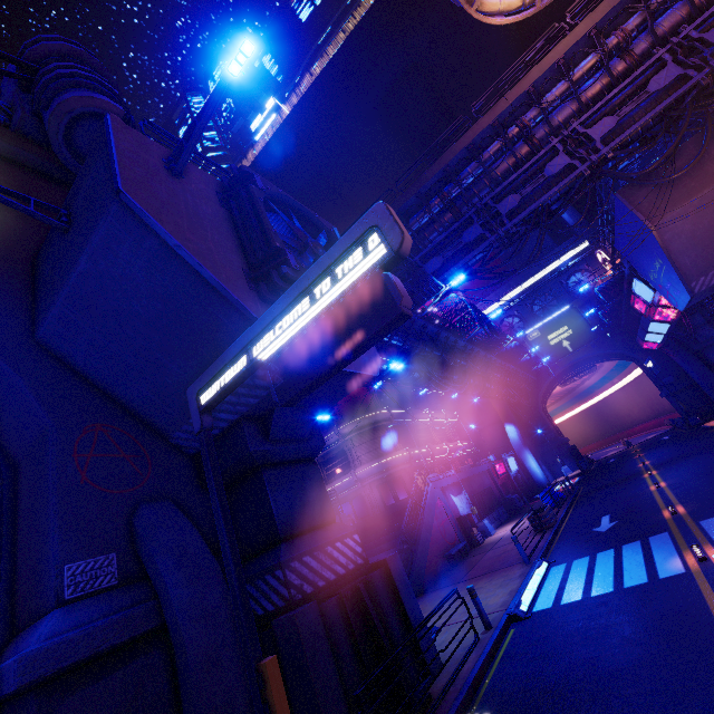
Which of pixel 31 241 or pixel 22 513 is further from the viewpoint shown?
pixel 31 241

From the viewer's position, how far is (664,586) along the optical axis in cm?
830

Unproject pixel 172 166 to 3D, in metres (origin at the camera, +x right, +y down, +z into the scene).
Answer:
(-4.33, -4.46, 8.37)

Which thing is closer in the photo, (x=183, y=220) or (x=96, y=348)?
(x=183, y=220)

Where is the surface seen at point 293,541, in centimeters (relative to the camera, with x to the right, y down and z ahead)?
(-153, 449, 869)

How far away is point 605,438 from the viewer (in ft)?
224

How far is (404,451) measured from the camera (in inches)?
1391

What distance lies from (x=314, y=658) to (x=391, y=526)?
1928cm

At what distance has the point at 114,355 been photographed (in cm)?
886

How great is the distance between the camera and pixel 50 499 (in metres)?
7.55

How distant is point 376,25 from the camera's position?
61.1m

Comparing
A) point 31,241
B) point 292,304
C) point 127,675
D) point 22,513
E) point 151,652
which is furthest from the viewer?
point 31,241

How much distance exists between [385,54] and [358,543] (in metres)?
76.1

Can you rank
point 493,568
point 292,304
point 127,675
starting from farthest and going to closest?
point 493,568 → point 127,675 → point 292,304

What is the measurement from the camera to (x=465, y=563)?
773 inches

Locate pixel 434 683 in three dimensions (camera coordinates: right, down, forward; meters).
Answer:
(1.79, 7.51, 8.22)

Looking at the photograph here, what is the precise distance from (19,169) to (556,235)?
72.5 m

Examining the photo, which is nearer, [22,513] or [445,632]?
[22,513]

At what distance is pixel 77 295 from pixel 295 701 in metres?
9.47

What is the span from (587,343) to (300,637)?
165ft

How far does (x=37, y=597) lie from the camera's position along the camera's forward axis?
7.22 metres

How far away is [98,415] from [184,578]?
4694 millimetres

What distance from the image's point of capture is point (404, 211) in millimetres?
21438
